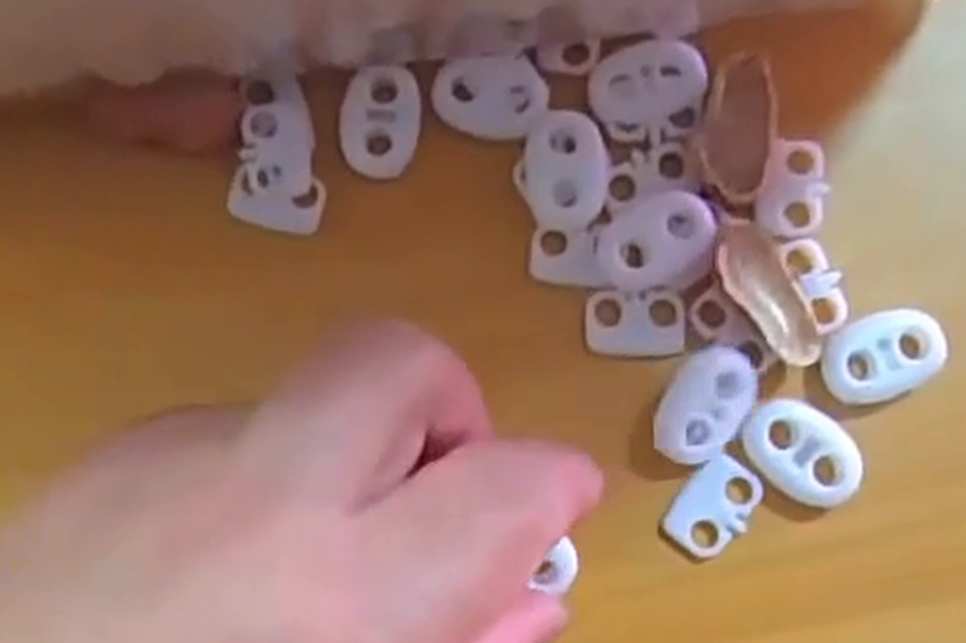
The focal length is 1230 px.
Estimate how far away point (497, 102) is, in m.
0.232
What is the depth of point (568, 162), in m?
0.228
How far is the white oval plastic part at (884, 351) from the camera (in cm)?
22.4
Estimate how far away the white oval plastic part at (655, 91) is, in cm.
23.2
